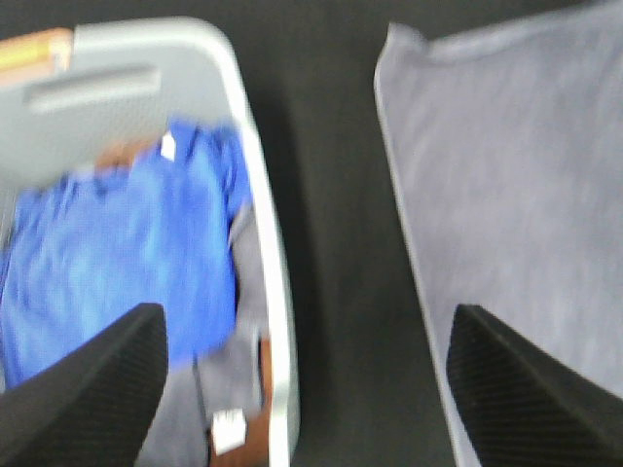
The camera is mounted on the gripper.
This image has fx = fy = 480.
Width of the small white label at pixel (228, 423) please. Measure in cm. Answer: Around 2.7 cm.
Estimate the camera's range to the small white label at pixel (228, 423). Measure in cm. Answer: Around 39.1 cm.
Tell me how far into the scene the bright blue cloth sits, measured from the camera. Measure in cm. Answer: Around 41.0 cm.
